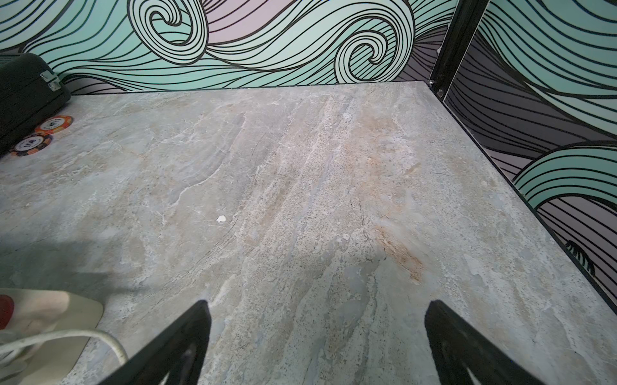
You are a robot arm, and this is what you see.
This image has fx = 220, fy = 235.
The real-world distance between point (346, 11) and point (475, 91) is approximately 25 cm.
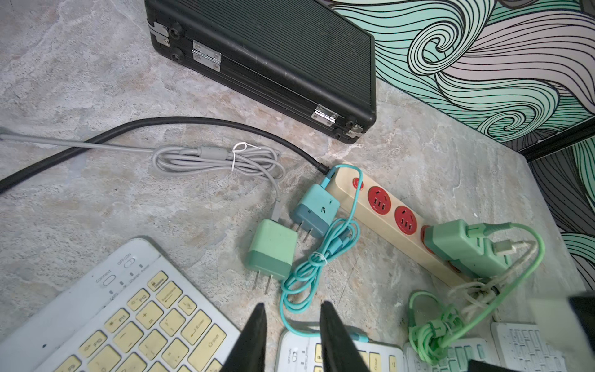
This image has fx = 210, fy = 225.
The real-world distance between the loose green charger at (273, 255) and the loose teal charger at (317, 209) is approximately 7 cm.
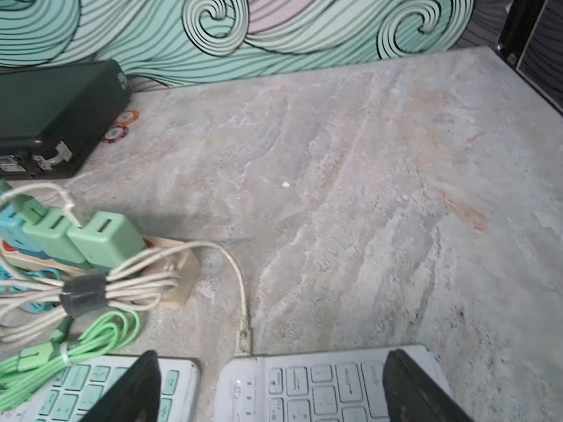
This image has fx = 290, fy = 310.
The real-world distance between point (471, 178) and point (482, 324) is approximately 15 cm.
